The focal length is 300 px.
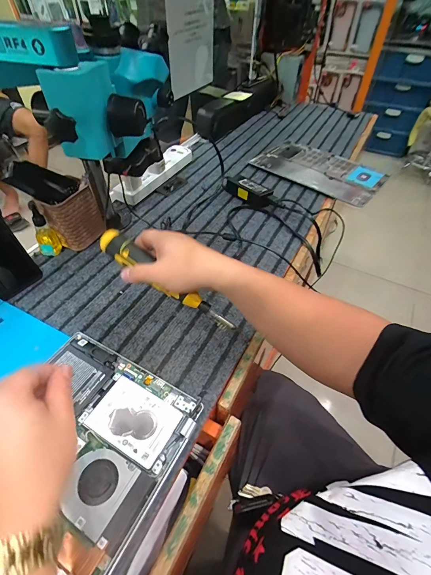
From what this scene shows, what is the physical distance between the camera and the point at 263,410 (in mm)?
557

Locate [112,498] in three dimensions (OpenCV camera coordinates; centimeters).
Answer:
(-10.7, 21.9, 30.9)

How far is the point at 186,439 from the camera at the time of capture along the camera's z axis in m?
0.349

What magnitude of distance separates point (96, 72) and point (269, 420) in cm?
58.6

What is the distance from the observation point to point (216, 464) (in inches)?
13.72

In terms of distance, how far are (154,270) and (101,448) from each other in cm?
21.6

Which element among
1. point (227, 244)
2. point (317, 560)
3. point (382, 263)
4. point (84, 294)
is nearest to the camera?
point (317, 560)

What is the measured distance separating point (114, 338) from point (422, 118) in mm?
2062

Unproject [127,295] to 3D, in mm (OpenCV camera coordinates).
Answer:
(-149, 13, 505)

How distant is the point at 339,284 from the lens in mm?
1570

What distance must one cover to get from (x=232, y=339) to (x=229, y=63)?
155.9cm

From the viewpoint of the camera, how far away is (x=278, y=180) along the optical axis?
2.446 ft

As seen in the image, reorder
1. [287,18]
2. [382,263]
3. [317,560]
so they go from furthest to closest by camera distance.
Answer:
[382,263] → [287,18] → [317,560]

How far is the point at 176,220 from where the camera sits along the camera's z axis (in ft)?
2.086

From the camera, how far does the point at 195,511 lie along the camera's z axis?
0.318 meters

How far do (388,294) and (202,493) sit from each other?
4.955 feet

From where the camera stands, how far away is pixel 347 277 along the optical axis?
5.070 feet

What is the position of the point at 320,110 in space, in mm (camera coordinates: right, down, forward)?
(354, -600, 1005)

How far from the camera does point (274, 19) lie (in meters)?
0.914

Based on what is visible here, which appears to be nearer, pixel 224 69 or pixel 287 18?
pixel 287 18

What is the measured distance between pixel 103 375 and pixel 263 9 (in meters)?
1.140

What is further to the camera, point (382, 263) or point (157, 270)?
point (382, 263)

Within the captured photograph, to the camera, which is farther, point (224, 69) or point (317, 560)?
point (224, 69)
